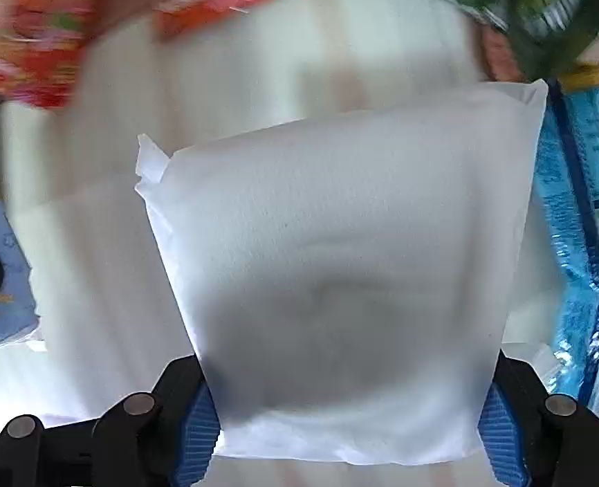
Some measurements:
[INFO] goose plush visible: 0.
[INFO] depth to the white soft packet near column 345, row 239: 85 millimetres.
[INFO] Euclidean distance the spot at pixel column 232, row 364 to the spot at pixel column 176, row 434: 24 millimetres.
